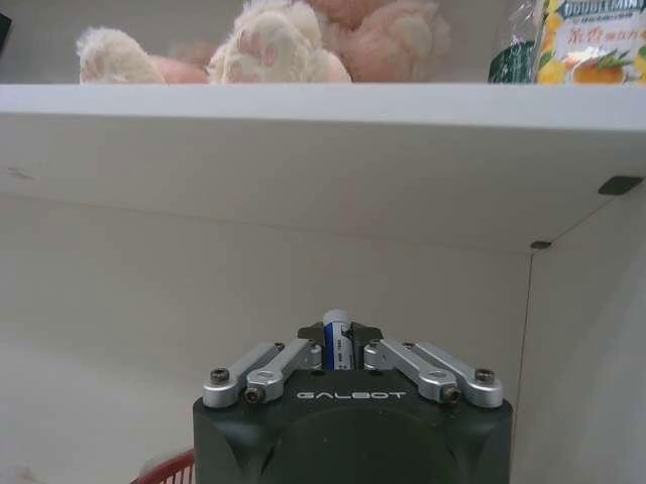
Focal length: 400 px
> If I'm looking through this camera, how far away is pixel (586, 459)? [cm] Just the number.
18.5
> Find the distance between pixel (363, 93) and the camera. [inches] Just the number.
6.4
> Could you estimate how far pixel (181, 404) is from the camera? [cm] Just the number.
41.3
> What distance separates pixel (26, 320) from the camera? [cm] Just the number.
49.3
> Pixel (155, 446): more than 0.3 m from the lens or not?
yes
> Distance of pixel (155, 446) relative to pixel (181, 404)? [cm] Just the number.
5.1
